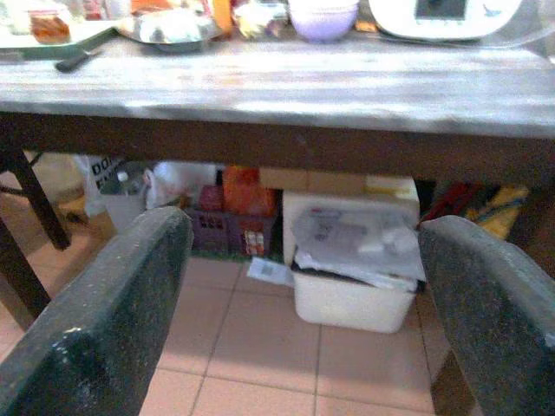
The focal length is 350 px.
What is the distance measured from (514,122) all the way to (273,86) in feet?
0.888

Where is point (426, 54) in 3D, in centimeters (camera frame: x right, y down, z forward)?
(25.0, -25.4, 58.6)

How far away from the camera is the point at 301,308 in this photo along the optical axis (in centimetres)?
96.4

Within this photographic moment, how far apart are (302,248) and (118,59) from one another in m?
0.553

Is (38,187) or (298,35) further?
(38,187)

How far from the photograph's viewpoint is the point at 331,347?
3.036ft

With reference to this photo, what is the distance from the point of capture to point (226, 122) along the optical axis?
0.418 meters

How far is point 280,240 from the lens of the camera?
118.6 cm

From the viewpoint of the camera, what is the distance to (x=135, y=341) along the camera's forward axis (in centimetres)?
6.8

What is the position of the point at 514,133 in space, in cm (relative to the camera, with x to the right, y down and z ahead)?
(24.2, -7.4, 35.5)

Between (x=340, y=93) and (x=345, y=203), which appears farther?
(x=345, y=203)

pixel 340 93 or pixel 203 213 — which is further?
pixel 203 213

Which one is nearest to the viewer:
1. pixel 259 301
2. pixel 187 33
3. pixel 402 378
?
pixel 187 33

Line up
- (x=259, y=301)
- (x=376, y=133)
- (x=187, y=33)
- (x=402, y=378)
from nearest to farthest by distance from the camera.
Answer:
(x=376, y=133) < (x=187, y=33) < (x=402, y=378) < (x=259, y=301)

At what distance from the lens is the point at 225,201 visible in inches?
43.48

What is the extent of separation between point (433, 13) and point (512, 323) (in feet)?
2.400

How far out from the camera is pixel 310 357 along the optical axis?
0.906 m

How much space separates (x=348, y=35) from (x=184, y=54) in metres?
0.335

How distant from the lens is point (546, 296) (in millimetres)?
62

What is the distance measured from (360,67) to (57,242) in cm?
118.0

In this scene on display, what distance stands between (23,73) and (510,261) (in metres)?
0.666

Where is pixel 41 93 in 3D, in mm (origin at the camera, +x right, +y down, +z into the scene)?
(-310, -147, 457)

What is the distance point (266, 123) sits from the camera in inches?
15.60
